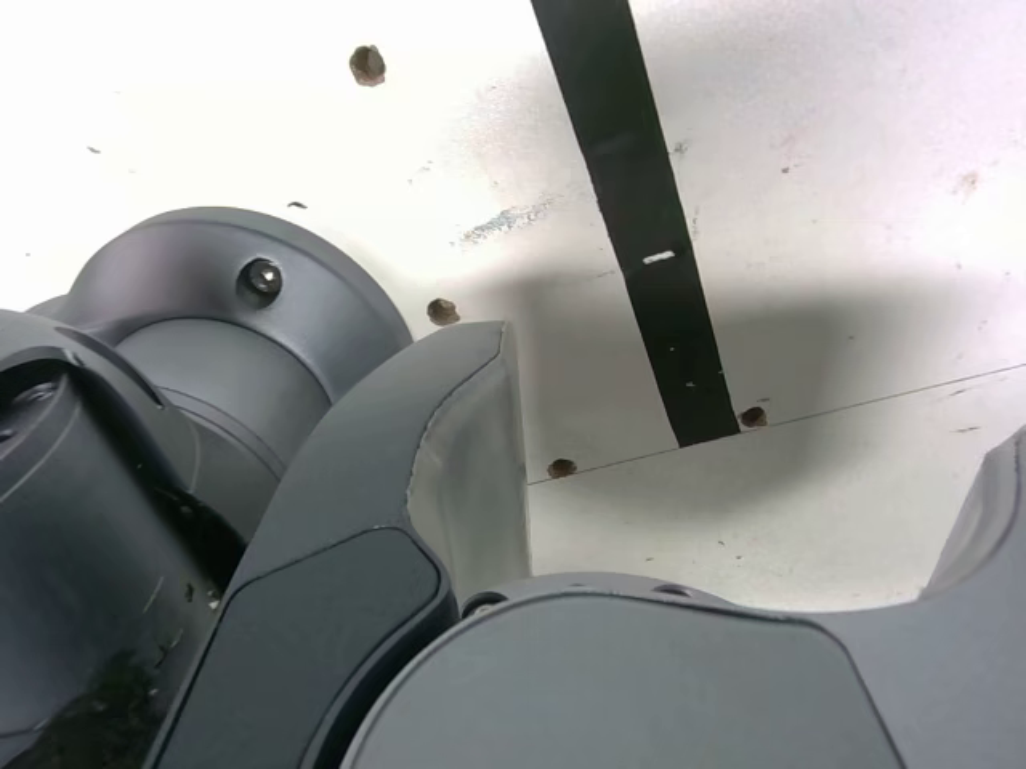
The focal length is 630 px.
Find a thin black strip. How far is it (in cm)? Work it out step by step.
Location: (642, 226)
Endpoints: (606, 226), (680, 201)
Apparent size = √((680 - 606)² + (226 - 201)²) = 78 px
Physical size ≈ 2.0 cm
Distance from the camera = focal length · physical size / apparent size = 630 · 2.0 / 78 = 16.2 cm
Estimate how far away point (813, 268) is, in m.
0.169
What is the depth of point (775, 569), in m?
0.240
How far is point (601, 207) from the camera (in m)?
0.163
